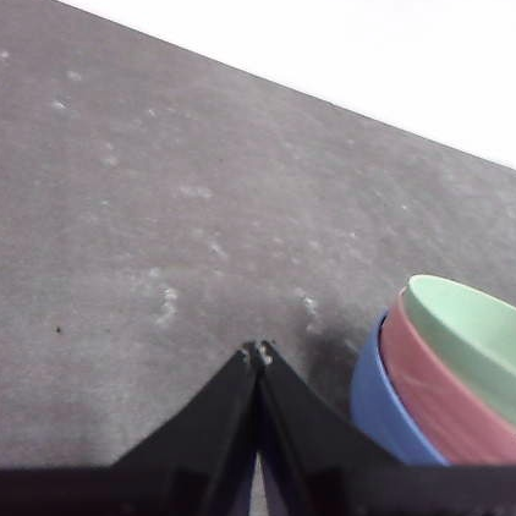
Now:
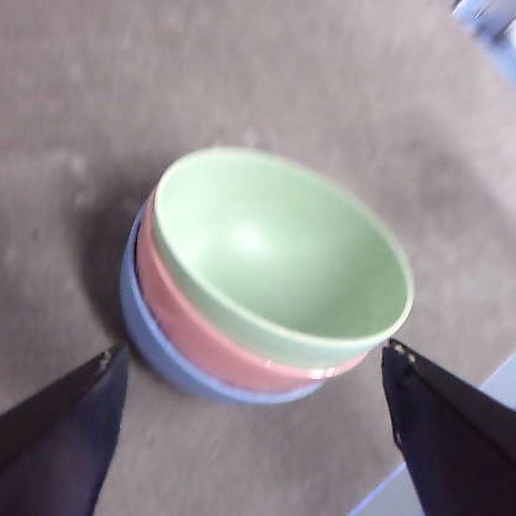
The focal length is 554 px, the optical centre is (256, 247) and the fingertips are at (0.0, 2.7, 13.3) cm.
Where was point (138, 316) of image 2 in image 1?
[382, 396]
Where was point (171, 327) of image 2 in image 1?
[418, 392]
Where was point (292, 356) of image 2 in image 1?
out of view
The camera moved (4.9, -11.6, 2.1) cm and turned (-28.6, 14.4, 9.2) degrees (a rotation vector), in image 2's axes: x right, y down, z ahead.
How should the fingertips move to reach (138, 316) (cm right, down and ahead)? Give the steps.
Same point in image 1: (382, 396)
Lens distortion: small
Without the rotation = (382, 396) rotated by (28.6, -14.4, -9.2) degrees = (237, 103)
Disparity in y = 103 - 316 = -213 px
Pixels from centre = 103 - 247 = -144 px
Depth = (focal length · move down - pixels from centre · move ahead) / disparity = (554 · (-11.6) - (-144) · 2.1) / (-213) = (-6426.4 - (-302.4)) / (-213) = -6124 / (-213) = 28.8 cm
Right of the camera = (x - centre x) · depth / focal length = (138 - 256) · 28.8 / 554 = -6.1 cm
Down from the camera = (y - centre y) · depth / focal length = (316 - 247) · 28.8 / 554 = 3.6 cm
From the fingertips = (right, down, depth) - fingertips = (-6.1, 3.6, 28.8) - (0.0, 2.7, 13.3) = (-6.1, 0.9, 15.5) cm
Is that point where the fingertips would close? no
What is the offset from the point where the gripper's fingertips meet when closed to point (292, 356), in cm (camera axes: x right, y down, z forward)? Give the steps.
Same point in image 1: out of view, so can't triangulate
Depth by eye ≈ 25.3 cm
Right of the camera = (x - centre x) · depth / focal length = (292 - 256) · 25.3 / 554 = 1.6 cm
Down from the camera = (y - centre y) · depth / focal length = (356 - 247) · 25.3 / 554 = 5.0 cm
From the fingertips = (right, down, depth) - fingertips = (1.6, 5.0, 25.3) - (0.0, 2.7, 13.3) = (1.6, 2.3, 12.0) cm
Is that point where the fingertips would close? no
